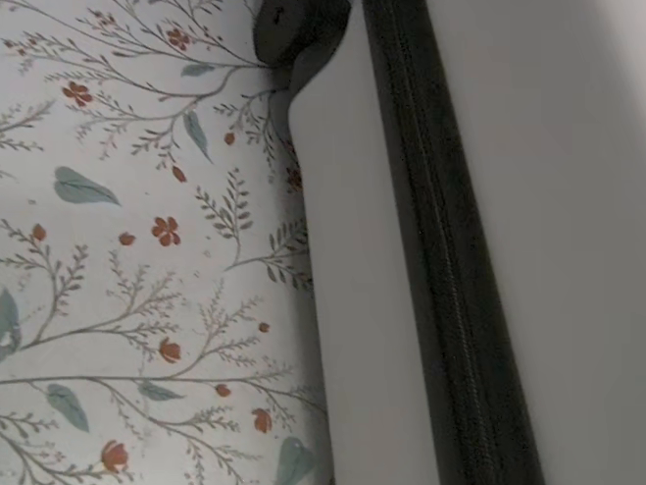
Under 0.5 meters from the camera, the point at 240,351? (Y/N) Y.
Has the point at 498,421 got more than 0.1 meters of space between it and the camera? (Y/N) Y.
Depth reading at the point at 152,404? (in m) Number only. 0.287
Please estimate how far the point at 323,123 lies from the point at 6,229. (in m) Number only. 0.169
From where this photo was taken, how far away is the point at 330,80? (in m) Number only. 0.360
